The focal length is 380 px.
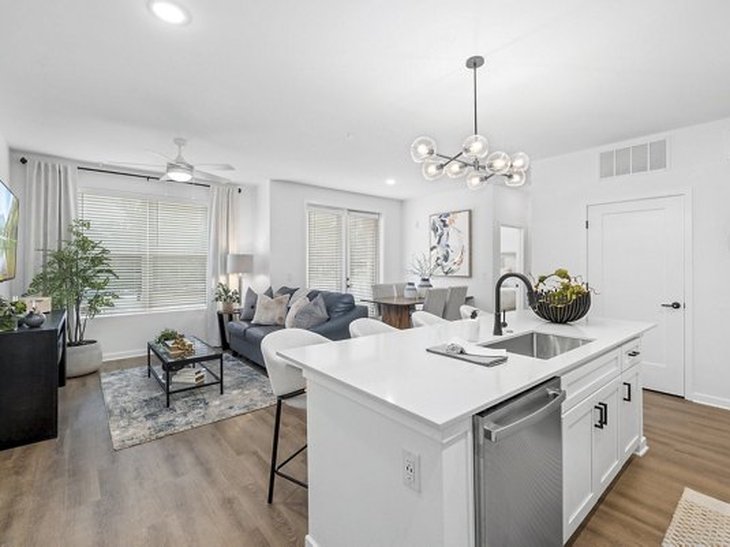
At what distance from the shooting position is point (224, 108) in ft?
10.8

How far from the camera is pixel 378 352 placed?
1835 millimetres

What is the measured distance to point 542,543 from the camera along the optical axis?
4.70 ft

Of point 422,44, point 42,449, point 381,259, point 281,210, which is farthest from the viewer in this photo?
point 381,259

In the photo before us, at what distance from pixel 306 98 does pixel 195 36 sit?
3.17ft

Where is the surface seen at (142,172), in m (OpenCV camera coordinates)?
(-3.09, -1.41, 5.40)

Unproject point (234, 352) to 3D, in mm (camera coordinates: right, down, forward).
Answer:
(-1859, 1129, 5481)

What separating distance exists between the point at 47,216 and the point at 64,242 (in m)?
0.36

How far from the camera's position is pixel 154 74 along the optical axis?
8.94ft

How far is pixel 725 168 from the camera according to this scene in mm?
3337

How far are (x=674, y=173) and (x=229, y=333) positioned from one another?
5518 millimetres

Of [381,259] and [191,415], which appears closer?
[191,415]

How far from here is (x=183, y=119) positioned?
3542 mm

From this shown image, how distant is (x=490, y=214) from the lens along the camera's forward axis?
620 cm

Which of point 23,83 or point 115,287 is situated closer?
point 23,83

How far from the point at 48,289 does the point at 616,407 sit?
5363mm

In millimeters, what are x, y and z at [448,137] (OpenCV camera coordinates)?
(871, -1416, 3911)

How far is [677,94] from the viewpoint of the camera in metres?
2.88

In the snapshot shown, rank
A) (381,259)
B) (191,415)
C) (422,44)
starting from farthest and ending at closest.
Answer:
(381,259)
(191,415)
(422,44)

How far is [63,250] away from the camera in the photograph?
4498mm

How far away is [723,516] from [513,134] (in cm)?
330

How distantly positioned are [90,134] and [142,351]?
9.71 feet

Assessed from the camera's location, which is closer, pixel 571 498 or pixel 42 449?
pixel 571 498
